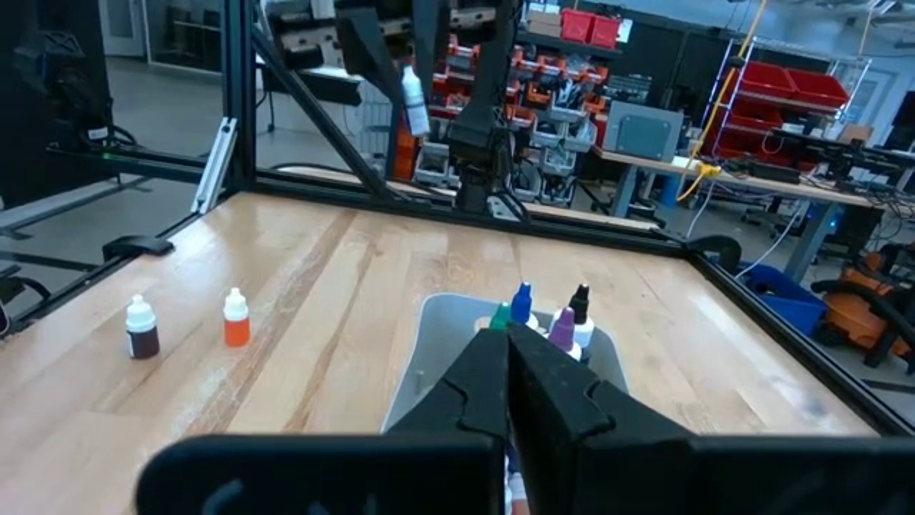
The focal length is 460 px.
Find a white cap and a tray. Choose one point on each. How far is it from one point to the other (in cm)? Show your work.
White cap: pixel (140, 316), depth: about 33.4 cm
Tray: pixel (452, 312), depth: about 33.7 cm
Difference in the image plane: about 22.7 cm
Depth difference = 33.7 - 33.4 = 0.3 cm
Total distance = sqrt(difference in the image plane^2 + depth difference^2) = sqrt(22.7^2 + 0.3^2) = 22.7 cm
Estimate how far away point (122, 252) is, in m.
0.479
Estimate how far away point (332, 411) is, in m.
0.331
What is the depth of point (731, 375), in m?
0.459
